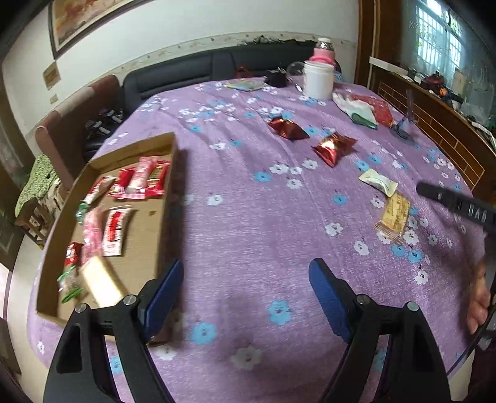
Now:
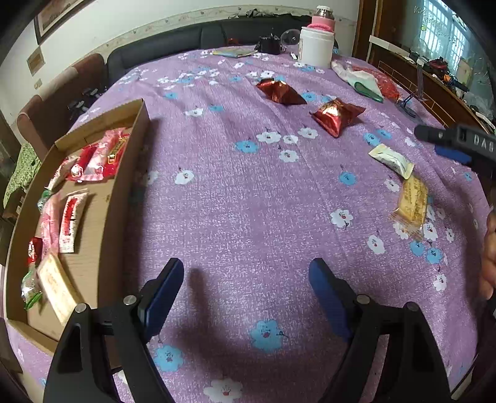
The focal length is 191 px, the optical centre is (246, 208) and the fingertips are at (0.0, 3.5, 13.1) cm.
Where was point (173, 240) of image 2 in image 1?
[210, 245]
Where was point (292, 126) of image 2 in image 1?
[298, 159]
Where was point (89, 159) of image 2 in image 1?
[129, 181]
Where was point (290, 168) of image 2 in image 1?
[295, 193]
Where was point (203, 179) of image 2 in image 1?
[230, 202]
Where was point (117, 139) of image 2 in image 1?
[154, 166]
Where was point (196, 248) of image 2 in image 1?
[227, 251]
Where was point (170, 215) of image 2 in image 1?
[206, 228]
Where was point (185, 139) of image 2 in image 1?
[213, 169]
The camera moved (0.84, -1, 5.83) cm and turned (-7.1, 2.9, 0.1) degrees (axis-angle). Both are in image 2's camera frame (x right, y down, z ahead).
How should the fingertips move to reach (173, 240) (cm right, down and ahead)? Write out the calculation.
In image 1: (210, 245)
Lens distortion: too large to triangulate
Estimated depth ≈ 14.1 cm
Right of the camera ≈ -5.8 cm
Down from the camera ≈ 2.5 cm
From the fingertips = (right, down, depth) - fingertips = (-5.8, 2.5, 14.1) - (0.0, 3.5, 13.1) = (-5.8, -1.0, 1.0) cm
If I closed now, would that point be between the fingertips? no
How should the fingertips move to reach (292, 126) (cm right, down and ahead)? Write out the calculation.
In image 1: (298, 159)
Lens distortion: small
Without the rotation = (298, 159) rotated by (7.1, -2.9, -0.1) degrees = (290, 134)
Shift in y = 134 - 126 = 8 px, too small to triangulate
Estimated depth ≈ 21.1 cm
Right of the camera ≈ 5.6 cm
Down from the camera ≈ -9.9 cm
From the fingertips = (right, down, depth) - fingertips = (5.6, -9.9, 21.1) - (0.0, 3.5, 13.1) = (5.6, -13.4, 8.0) cm
If I closed now, would that point be between the fingertips? no
